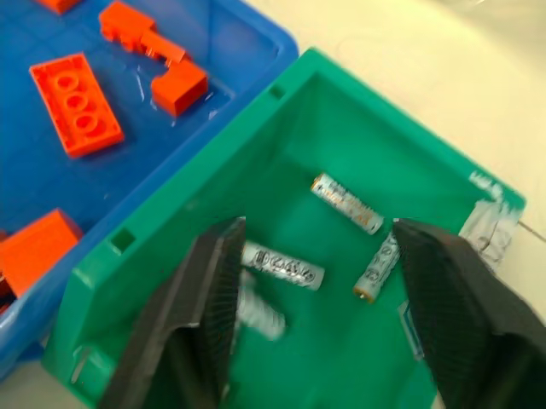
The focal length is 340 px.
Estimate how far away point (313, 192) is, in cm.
22.2
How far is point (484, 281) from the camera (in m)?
0.07
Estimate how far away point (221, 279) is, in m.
0.07
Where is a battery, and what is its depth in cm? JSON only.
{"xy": [325, 187], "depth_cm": 21.6}
